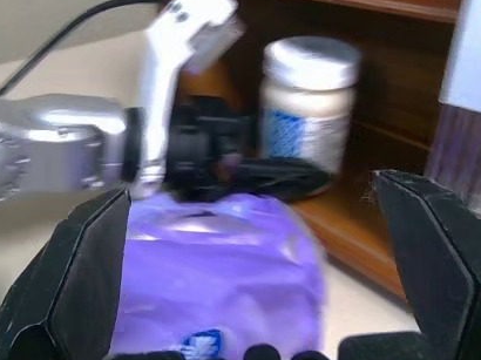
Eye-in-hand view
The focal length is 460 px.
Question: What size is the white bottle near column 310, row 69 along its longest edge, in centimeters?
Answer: The real-world length of the white bottle near column 310, row 69 comes to approximately 6.8 centimeters.

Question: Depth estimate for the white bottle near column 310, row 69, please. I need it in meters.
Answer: Measured from the camera, the white bottle near column 310, row 69 is 0.235 meters away.

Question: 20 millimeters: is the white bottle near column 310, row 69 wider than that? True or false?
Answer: true

